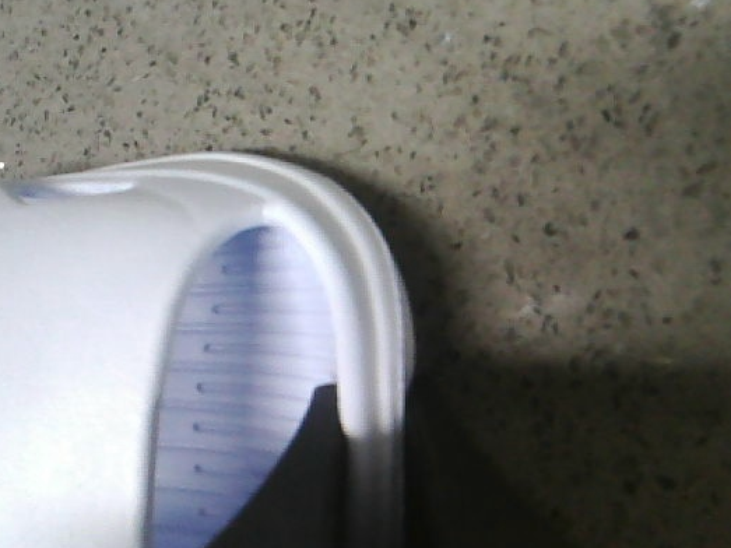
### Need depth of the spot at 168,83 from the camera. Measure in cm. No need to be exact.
Around 18 cm.

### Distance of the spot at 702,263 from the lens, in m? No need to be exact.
Around 0.11 m.

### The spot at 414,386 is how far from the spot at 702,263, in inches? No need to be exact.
Around 2 in.

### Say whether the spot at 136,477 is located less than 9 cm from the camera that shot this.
No.

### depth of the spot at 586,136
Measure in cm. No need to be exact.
Around 12 cm.

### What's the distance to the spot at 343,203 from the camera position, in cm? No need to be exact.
Around 13 cm.

